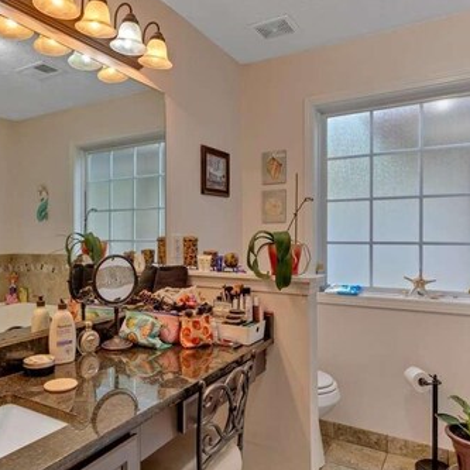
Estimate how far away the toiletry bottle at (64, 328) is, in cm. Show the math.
Edge pixels: (62, 299), (62, 364)
Actual size ≈ 24.5 cm
Size in the image = 364 − 299 = 65 px
Focal length ≈ 390 px
Depth = focal length × actual size ÷ size in the image = 390 × 24.5 ÷ 65 = 147.0 cm
